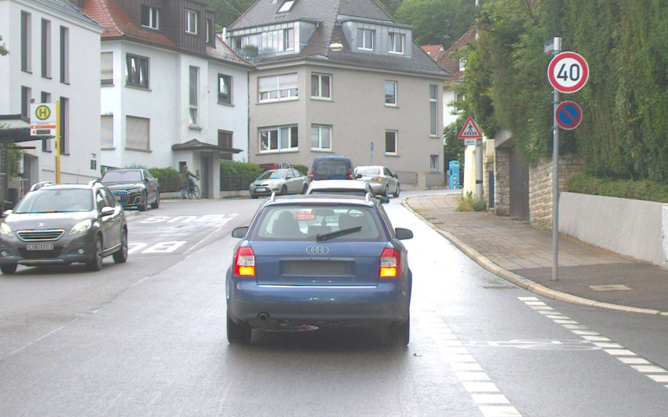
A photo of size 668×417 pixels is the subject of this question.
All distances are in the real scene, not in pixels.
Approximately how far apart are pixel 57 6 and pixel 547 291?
4477 cm

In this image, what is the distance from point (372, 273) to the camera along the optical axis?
1447 centimetres

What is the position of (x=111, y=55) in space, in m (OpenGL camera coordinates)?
(-9.60, 6.57, -71.78)

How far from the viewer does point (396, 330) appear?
14.6 metres

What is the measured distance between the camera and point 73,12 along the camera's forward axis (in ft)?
219

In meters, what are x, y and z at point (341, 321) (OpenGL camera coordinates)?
(0.06, -0.98, -14.44)

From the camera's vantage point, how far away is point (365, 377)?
44.6ft

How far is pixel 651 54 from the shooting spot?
93.3 feet

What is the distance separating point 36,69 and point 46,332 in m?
47.0

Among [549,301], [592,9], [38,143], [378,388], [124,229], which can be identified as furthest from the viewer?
[38,143]

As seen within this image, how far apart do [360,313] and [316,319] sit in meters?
0.39

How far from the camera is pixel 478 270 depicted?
2832cm

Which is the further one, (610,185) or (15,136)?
(15,136)

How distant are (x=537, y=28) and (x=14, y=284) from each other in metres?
20.4

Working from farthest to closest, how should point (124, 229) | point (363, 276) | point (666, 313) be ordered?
point (124, 229)
point (666, 313)
point (363, 276)

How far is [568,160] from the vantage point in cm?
3826

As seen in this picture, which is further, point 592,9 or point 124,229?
point 592,9

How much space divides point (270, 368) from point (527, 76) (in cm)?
2884

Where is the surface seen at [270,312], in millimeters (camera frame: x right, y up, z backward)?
(-551, -903, -14450)

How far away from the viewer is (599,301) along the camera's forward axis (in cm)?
2179

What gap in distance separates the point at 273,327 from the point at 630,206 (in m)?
17.1

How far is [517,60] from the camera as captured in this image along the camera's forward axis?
4273cm

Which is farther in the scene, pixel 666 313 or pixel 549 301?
pixel 549 301
